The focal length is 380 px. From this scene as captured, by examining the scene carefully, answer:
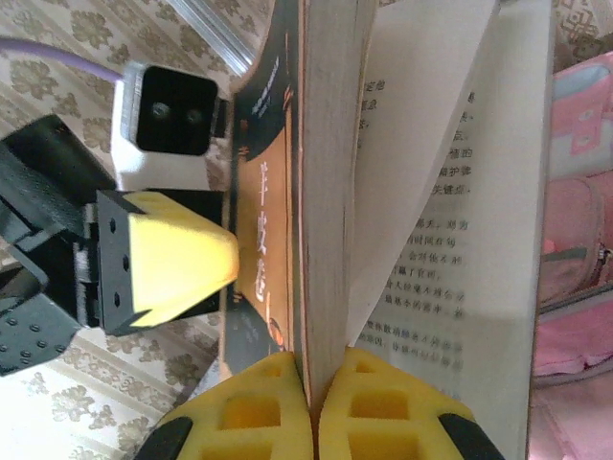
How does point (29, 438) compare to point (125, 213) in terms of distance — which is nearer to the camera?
point (125, 213)

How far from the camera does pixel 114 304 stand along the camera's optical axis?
0.474 ft

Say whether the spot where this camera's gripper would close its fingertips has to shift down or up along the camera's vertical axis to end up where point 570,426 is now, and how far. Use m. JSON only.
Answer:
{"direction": "down", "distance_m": 0.090}

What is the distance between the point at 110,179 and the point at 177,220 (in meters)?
0.143

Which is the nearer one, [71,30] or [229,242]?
[229,242]

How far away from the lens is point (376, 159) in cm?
12.4

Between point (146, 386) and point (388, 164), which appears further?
point (146, 386)

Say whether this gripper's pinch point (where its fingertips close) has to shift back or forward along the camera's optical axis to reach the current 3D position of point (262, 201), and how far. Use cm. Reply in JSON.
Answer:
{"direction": "forward", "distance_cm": 2.7}

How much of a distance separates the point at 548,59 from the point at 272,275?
11.1 cm

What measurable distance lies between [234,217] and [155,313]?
0.047 metres

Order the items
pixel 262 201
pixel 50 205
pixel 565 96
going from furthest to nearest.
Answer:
pixel 565 96, pixel 50 205, pixel 262 201

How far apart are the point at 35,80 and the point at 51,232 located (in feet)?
1.947

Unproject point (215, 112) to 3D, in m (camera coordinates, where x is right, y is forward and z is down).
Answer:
(-0.050, 0.202, -0.063)

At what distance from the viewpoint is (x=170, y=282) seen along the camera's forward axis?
129 mm

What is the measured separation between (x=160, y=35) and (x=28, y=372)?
2.223 ft

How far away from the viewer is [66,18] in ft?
2.203

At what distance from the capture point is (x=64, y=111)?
67.0 centimetres

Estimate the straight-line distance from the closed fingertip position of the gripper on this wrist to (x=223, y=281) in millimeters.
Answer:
51

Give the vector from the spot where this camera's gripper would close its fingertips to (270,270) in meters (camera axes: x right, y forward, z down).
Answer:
(-0.013, 0.019, -0.023)

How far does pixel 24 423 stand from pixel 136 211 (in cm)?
74.7

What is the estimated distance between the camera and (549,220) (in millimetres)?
333

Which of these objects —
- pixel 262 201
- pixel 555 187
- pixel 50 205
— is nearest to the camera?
pixel 262 201

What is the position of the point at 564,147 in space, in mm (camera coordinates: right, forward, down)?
(256, 371, -83)

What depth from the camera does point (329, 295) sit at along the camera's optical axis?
0.078 m

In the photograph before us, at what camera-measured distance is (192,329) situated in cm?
78.9

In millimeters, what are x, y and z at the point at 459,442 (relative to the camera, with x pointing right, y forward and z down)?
(23, 56, 32)

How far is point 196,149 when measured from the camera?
202 mm
